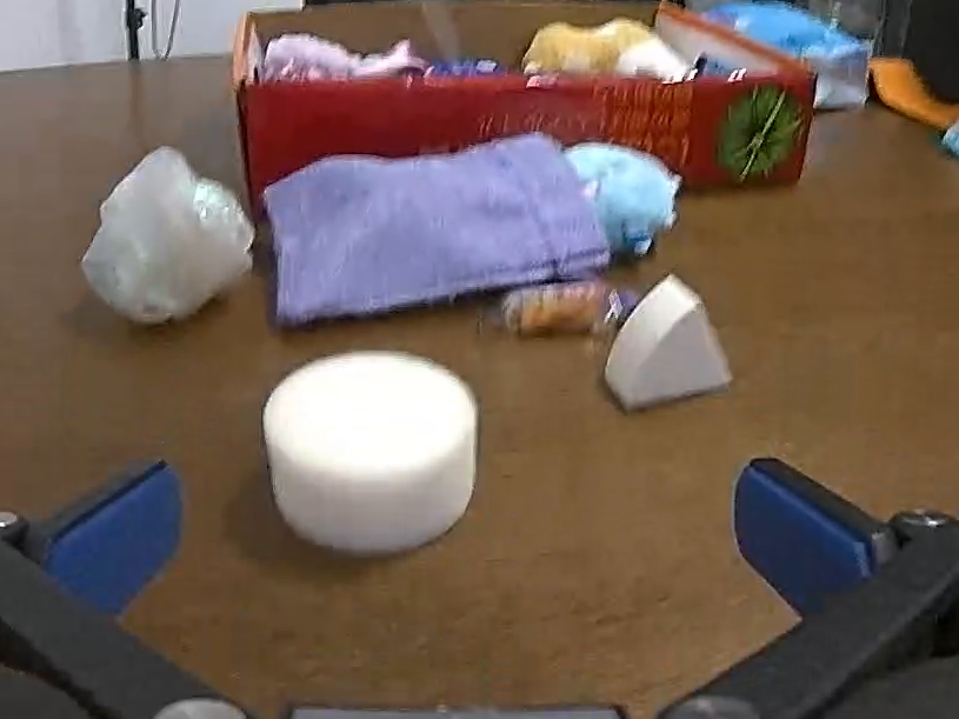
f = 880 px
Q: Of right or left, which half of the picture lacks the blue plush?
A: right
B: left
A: B
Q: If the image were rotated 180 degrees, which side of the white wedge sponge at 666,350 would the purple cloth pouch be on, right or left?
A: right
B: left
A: A
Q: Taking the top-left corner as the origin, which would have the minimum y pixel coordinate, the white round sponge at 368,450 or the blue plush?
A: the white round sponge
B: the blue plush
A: B
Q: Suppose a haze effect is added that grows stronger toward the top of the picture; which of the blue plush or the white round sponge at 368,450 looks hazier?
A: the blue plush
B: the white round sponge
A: A
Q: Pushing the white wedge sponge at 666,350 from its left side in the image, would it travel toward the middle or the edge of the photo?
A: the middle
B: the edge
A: B
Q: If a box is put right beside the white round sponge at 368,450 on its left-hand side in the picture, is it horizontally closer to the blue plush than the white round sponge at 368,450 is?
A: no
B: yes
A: A
